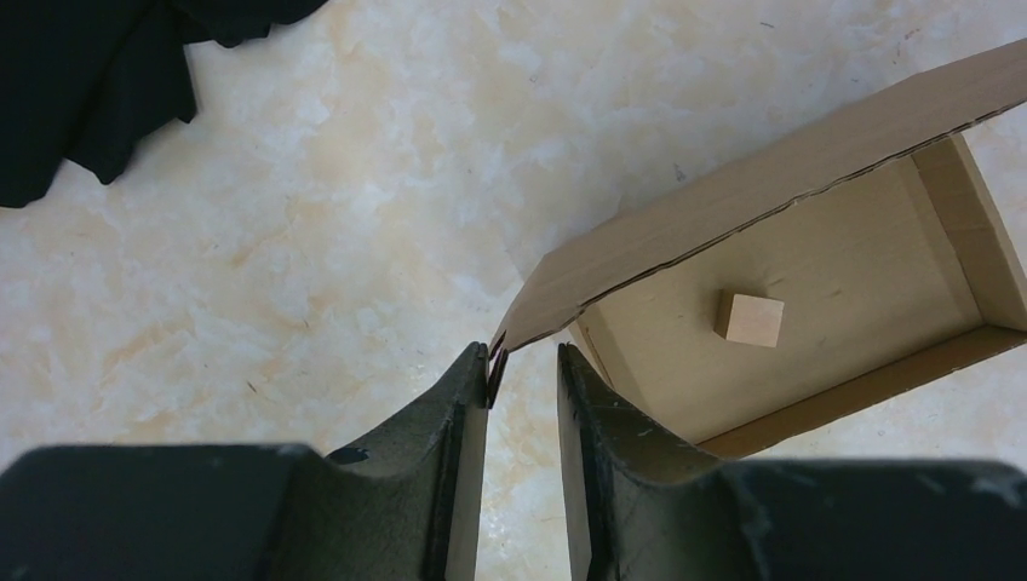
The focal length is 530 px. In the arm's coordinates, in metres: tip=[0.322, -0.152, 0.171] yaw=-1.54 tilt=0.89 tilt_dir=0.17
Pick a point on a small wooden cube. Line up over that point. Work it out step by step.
Small wooden cube: at (750, 315)
Where the gripper would land: (567, 327)
Offset right in the image ≈ 0.094 m
Offset up in the image ≈ 0.008 m
Image right, in the arm's axes = (cos(yaw), sin(yaw)) = (cos(-1.54), sin(-1.54)) = (0.031, -1.000)
Image up, in the arm's axes = (-sin(yaw), cos(yaw)) = (1.000, 0.031)
Move = offset right × image right + offset up × image up = 0.094 × (0.031, -1.000) + 0.008 × (1.000, 0.031) = (0.011, -0.094) m
New position = tip + move = (0.322, -0.152) + (0.011, -0.094) = (0.333, -0.246) m
Distance to move = √(0.011² + (-0.094)²) = 0.095 m
Already lined up (within 0.02 m)? 0.095 ≥ 0.02, so no
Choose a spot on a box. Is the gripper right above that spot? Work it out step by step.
Box: at (843, 224)
Where the gripper would land: (567, 327)
Offset right in the image ≈ 0.146 m
Offset up in the image ≈ 0.056 m
Image right, in the arm's axes = (cos(yaw), sin(yaw)) = (cos(-1.54), sin(-1.54)) = (0.031, -1.000)
Image up, in the arm's axes = (-sin(yaw), cos(yaw)) = (1.000, 0.031)
Move = offset right × image right + offset up × image up = 0.146 × (0.031, -1.000) + 0.056 × (1.000, 0.031) = (0.061, -0.144) m
New position = tip + move = (0.322, -0.152) + (0.061, -0.144) = (0.383, -0.296) m
Distance to move = √(0.061² + (-0.144)²) = 0.156 m
Lined up (within 0.02 m)? 0.156 ≥ 0.02, so no
